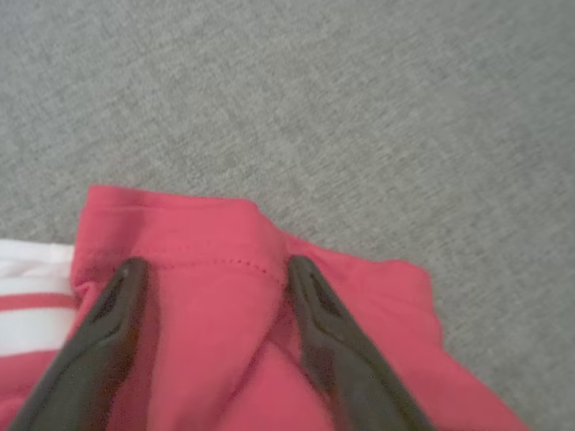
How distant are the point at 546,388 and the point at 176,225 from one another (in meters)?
0.117

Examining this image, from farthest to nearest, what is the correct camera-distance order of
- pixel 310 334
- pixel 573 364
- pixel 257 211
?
1. pixel 573 364
2. pixel 257 211
3. pixel 310 334

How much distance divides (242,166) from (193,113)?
2.3cm

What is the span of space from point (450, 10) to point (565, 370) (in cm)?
11.7

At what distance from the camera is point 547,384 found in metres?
0.121

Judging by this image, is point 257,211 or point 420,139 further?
point 420,139

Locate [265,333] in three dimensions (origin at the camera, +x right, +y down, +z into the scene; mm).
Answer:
(-5, 28, 91)

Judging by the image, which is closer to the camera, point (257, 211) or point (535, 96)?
point (257, 211)

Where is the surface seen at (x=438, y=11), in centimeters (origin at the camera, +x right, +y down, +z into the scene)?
(4.9, -6.7, 13.8)

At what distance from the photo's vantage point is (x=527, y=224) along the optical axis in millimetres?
128

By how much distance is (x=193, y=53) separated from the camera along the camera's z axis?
0.123m

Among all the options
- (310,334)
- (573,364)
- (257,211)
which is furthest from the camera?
(573,364)

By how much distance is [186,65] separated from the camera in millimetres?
121

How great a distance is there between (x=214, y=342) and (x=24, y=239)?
6.6 centimetres

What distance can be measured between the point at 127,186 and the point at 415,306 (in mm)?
87

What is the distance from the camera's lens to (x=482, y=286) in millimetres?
122

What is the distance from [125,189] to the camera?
101 millimetres

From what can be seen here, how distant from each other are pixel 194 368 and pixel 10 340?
0.148 feet

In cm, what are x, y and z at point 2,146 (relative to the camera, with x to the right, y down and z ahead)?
(-8.9, -2.2, 10.8)

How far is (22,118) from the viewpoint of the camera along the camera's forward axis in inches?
4.37

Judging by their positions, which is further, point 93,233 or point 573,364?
point 573,364

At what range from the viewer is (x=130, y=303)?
7.8 cm

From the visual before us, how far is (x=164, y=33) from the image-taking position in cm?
12.3
